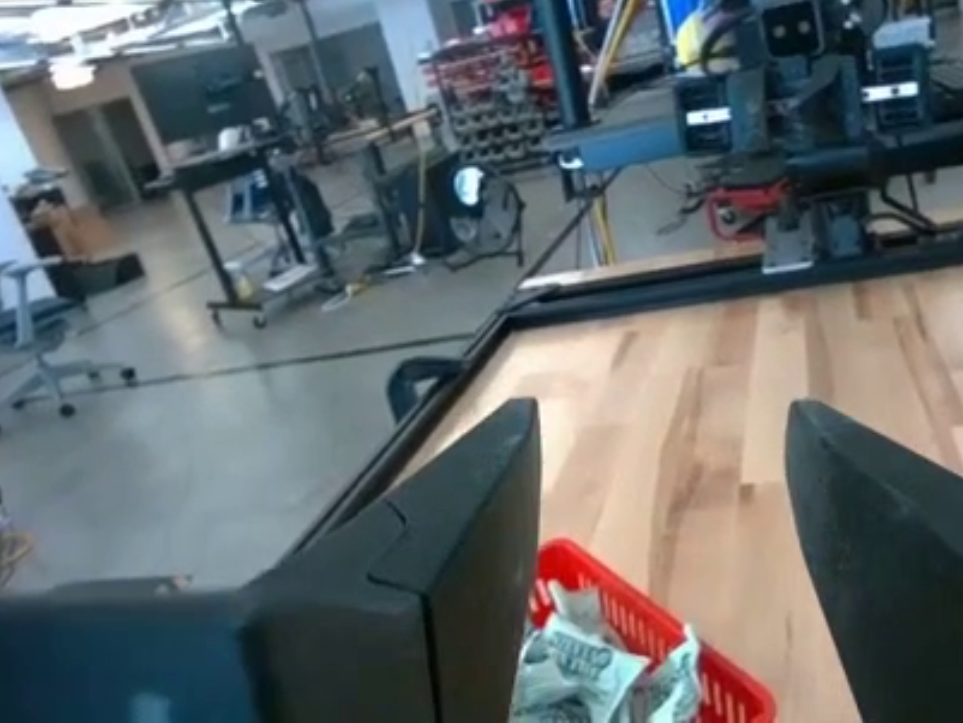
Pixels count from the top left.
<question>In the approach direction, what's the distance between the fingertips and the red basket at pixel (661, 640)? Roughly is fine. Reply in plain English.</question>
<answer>Measured along the approach axis, the fingertips are short of the red basket at pixel (661, 640) by 15 centimeters.</answer>
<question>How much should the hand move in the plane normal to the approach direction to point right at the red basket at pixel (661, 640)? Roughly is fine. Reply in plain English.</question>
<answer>To line the gripper up with the red basket at pixel (661, 640) in its own frame, it should move 2 centimeters right and 18 centimeters down.</answer>
